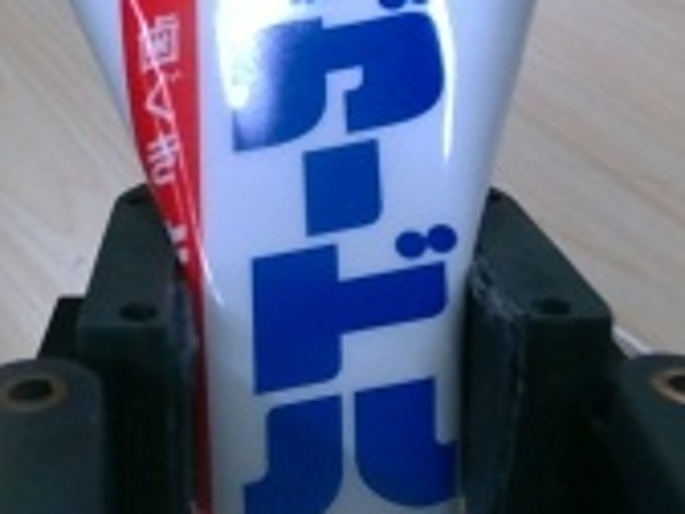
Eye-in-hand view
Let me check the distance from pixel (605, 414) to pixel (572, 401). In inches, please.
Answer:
0.1 inches
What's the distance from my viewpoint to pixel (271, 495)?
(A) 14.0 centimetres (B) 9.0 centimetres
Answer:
B
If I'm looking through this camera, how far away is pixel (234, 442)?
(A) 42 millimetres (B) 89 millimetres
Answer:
B
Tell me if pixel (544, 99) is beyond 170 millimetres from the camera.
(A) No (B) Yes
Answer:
B
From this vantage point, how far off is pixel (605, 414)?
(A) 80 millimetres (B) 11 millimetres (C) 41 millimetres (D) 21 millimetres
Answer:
A
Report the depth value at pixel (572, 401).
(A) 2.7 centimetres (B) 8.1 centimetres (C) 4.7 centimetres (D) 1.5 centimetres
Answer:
B
